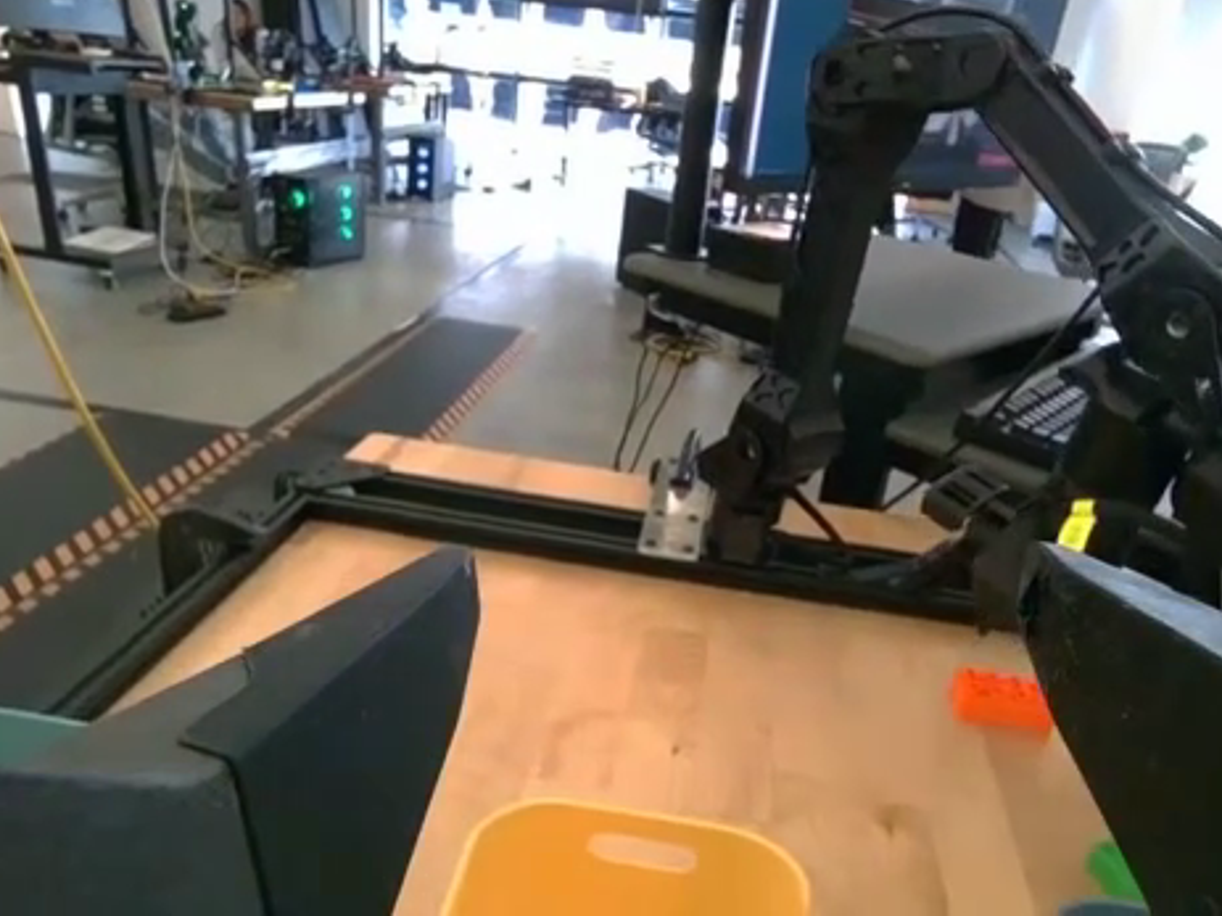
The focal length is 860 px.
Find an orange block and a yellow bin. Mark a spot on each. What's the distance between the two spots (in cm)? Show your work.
Orange block: at (993, 695), depth: about 58.5 cm
Yellow bin: at (566, 859), depth: about 38.0 cm
Offset across the image: about 27.1 cm
Depth offset = 58.5 - 38.0 = 20.5 cm
Total distance = sqrt(offset across the image^2 + depth offset^2) = sqrt(27.1^2 + 20.5^2) = 34.0 cm
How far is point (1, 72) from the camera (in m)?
3.649
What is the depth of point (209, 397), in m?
2.976
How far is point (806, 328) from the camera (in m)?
0.613
